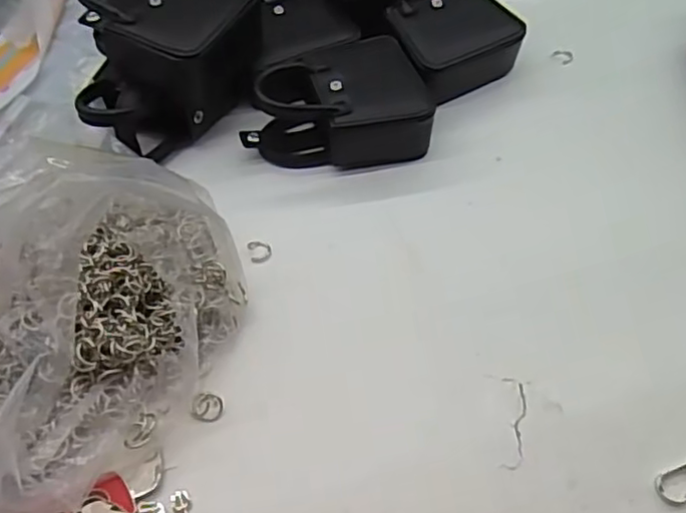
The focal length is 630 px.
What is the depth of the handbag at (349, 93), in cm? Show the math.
Opposite edges: (238, 135), (435, 104)
Real size ≈ 11.7 cm
Size in the image = √((435 − 238)² + (135 − 104)²) = 199 px
Depth = focal length × real size / size in the image = 630 × 11.7 / 199 = 37.0 cm
